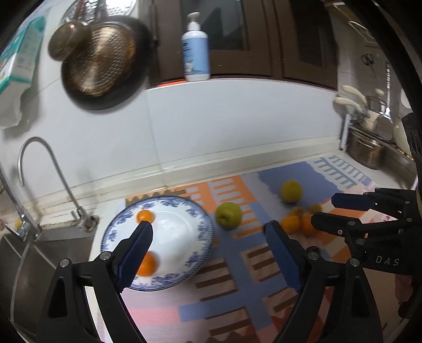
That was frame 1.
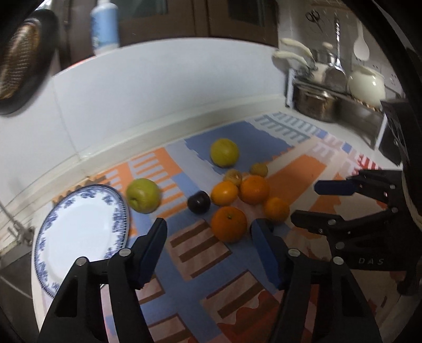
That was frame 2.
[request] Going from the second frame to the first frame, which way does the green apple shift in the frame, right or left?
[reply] right
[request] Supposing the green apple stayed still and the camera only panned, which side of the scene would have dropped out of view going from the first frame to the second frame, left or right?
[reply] left
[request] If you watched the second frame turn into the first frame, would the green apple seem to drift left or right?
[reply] right
